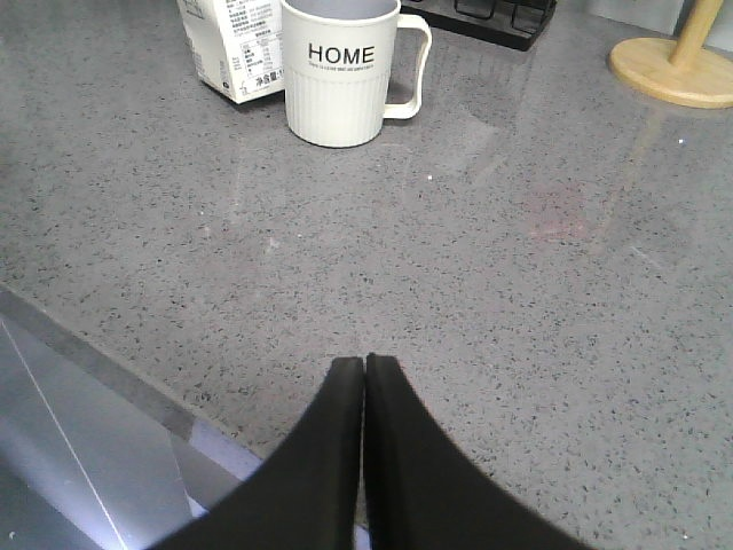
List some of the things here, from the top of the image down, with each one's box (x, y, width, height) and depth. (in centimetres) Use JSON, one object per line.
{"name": "white mug", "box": [281, 0, 151, 147], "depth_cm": 38.0}
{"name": "white box", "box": [178, 0, 106, 103], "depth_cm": 40.8}
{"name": "wooden paper towel holder", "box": [609, 0, 124, 109], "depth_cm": 56.4}

